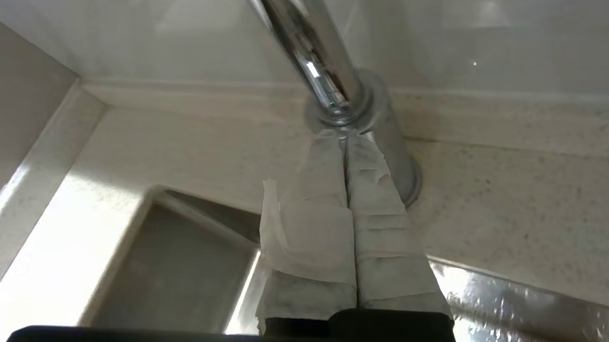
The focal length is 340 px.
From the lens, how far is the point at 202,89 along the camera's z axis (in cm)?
35.7

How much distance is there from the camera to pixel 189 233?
0.440 meters

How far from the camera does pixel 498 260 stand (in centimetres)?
21.9

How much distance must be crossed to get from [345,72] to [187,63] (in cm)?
22.5

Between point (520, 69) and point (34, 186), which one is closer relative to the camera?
point (520, 69)

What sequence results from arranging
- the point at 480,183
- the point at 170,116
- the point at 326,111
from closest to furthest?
the point at 326,111, the point at 480,183, the point at 170,116

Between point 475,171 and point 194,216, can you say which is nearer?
point 475,171

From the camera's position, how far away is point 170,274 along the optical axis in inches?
16.88

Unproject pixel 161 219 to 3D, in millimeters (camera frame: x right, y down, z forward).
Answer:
(-168, 57, 406)

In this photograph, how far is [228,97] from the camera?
0.343 m

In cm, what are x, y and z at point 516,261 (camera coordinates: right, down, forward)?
(13.3, 5.7, 21.4)

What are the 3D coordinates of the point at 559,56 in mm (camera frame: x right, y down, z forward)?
(135, -61, 178)

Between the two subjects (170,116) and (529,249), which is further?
(170,116)

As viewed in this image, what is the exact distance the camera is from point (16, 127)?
443 mm

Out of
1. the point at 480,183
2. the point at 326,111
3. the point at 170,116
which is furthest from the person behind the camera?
the point at 170,116

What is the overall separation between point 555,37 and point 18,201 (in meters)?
0.585

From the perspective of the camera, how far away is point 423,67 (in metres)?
0.220

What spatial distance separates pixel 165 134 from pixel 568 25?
391 mm

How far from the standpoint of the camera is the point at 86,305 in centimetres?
36.3

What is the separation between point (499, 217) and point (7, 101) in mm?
557

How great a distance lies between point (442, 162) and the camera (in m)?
0.259

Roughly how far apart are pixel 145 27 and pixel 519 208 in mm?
329

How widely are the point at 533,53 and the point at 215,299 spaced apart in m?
0.472
